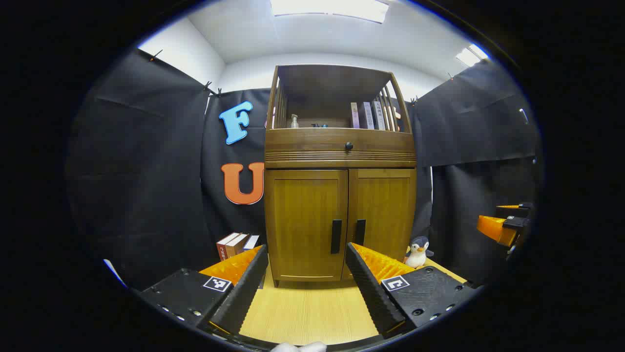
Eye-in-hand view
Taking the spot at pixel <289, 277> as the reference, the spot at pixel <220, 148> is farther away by 43.7 centimetres.
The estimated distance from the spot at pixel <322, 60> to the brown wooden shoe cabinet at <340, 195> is 143.6 centimetres.
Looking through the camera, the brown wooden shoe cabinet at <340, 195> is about 48.5 centimetres away.
